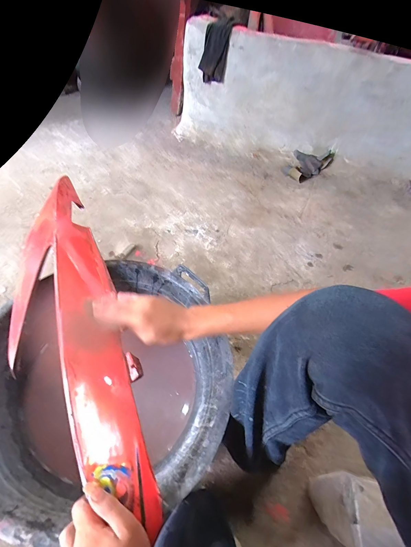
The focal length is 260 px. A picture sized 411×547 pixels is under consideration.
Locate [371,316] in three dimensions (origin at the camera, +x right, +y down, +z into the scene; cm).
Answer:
(12.9, 3.3, 20.1)

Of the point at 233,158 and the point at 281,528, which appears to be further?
the point at 233,158

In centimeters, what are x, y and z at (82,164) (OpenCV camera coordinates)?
(-56.5, -50.1, 119.7)

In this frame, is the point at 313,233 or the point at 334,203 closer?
the point at 313,233

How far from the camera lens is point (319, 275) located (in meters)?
0.92

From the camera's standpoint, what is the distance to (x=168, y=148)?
135.1 centimetres

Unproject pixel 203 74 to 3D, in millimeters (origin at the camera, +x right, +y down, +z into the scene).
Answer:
(-9, -928, 1212)

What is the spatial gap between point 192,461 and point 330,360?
32.4 centimetres

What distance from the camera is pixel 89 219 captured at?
3.230ft

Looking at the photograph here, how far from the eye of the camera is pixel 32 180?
1095 millimetres

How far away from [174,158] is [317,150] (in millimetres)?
727

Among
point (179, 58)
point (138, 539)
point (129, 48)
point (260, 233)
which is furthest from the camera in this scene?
point (129, 48)

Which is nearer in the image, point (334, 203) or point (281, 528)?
point (281, 528)

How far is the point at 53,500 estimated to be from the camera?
0.39 metres

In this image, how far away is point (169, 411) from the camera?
0.55m

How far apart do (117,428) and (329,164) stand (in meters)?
1.54

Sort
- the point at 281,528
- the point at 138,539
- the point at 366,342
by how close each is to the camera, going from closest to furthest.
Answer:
the point at 366,342, the point at 138,539, the point at 281,528

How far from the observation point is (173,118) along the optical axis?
5.103 feet

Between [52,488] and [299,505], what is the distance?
466mm

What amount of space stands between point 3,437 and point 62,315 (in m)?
0.23

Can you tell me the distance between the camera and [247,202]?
43.24 inches

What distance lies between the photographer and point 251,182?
3.964ft

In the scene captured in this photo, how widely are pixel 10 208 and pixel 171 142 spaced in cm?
82.1
